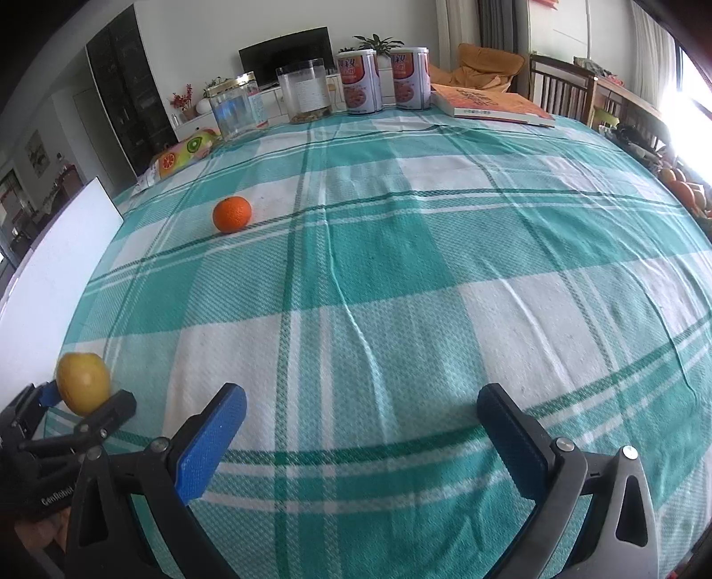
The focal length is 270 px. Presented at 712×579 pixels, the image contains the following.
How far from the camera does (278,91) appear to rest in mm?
1891

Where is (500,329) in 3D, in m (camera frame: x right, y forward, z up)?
(0.072, 0.128, -0.012)

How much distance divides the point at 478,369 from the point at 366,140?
295mm

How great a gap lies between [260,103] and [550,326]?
51.6 cm

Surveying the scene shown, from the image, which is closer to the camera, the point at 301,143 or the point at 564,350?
the point at 564,350

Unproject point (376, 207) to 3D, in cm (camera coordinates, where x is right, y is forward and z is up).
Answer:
(1.3, 20.1, 7.6)

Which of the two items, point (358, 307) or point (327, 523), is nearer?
point (327, 523)

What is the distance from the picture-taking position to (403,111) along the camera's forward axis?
1.226 feet

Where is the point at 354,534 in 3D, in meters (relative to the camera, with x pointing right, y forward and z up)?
(-0.002, 0.081, -0.091)

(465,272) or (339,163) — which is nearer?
(465,272)

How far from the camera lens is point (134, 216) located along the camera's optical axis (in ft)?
1.00

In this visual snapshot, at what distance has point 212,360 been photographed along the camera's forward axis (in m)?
0.14

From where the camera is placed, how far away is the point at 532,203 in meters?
0.19

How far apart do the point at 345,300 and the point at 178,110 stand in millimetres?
3292

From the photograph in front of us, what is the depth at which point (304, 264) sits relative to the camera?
0.565ft

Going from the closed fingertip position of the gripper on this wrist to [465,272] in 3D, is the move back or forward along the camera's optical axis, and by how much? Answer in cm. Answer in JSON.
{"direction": "forward", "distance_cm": 2.4}

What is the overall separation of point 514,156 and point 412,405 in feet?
0.95

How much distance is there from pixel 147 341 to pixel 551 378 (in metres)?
0.25

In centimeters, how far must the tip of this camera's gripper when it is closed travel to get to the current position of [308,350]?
3.2

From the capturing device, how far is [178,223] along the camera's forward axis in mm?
248

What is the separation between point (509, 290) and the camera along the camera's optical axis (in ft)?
0.47

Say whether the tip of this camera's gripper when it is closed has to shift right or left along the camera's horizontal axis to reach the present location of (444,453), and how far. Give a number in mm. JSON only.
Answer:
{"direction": "right", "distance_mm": 34}

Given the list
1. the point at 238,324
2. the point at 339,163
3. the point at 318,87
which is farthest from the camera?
the point at 318,87

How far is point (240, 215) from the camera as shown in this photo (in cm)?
20.2

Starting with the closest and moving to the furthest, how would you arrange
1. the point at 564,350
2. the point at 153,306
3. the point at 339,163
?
the point at 564,350 → the point at 153,306 → the point at 339,163

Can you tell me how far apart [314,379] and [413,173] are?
0.660 ft

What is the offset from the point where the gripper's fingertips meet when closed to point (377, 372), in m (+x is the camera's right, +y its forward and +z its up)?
(0.007, -0.005, 0.006)
